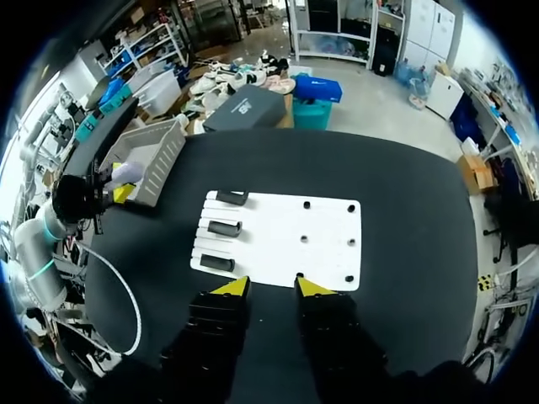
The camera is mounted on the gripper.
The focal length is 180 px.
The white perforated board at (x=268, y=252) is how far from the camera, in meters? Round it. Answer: Approximately 0.29 m
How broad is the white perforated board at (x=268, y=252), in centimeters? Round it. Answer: Approximately 16 cm
